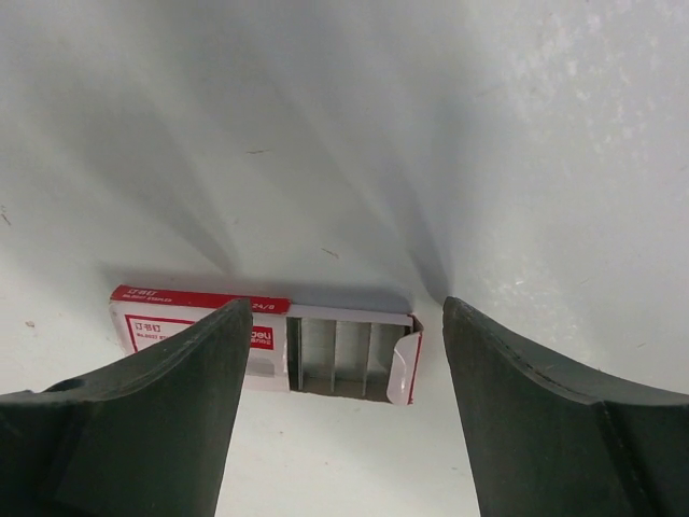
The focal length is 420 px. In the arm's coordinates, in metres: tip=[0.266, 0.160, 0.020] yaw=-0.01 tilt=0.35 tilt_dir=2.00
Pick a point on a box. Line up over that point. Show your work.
Box: pixel (324, 350)
Going straight down, the gripper lands at: (348, 300)
Error right in the picture ≈ -0.009 m
Error up in the picture ≈ -0.022 m
Picture right, in the arm's axes = (cos(yaw), sin(yaw)) = (cos(-0.01), sin(-0.01)) = (1.000, -0.010)
Picture up, in the arm's axes = (-sin(yaw), cos(yaw)) = (0.010, 1.000)
Move = error right × picture right + error up × picture up = -0.009 × (1.000, -0.010) + (-0.022) × (0.010, 1.000) = (-0.009, -0.022) m
Target = tip + move = (0.266, 0.160) + (-0.009, -0.022) = (0.257, 0.138) m
Distance to move = √((-0.009)² + (-0.022)²) = 0.024 m
Already lined up (within 0.02 m)? 0.024 ≥ 0.02, so no
